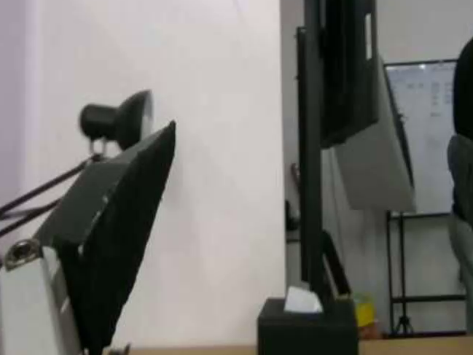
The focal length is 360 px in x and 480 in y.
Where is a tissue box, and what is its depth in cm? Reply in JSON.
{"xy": [311, 345], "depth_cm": 68.6}
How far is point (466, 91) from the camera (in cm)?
137.9
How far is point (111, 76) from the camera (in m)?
0.93
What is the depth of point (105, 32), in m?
0.93
